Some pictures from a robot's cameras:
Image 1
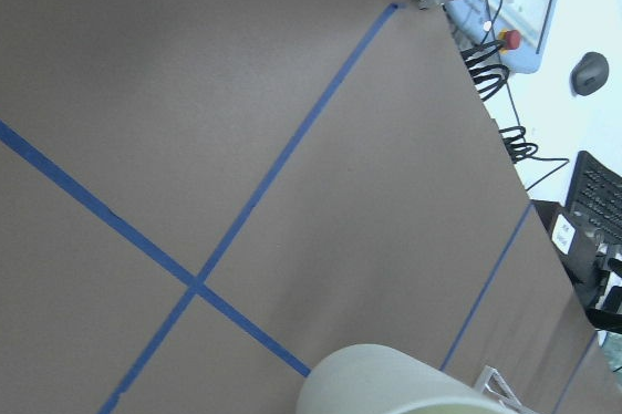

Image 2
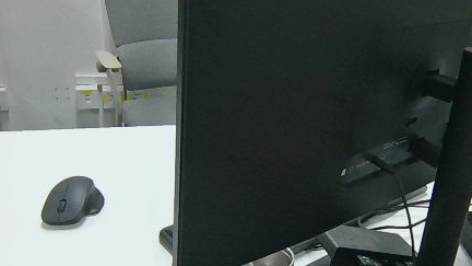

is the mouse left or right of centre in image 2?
left
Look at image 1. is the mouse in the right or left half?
right
